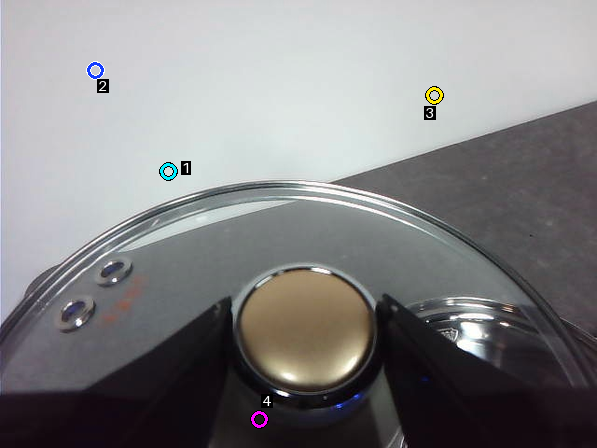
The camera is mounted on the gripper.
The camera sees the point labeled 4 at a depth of 113 mm.
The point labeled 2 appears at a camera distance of 619 mm.
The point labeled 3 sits 804 mm from the camera.
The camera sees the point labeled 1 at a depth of 745 mm.
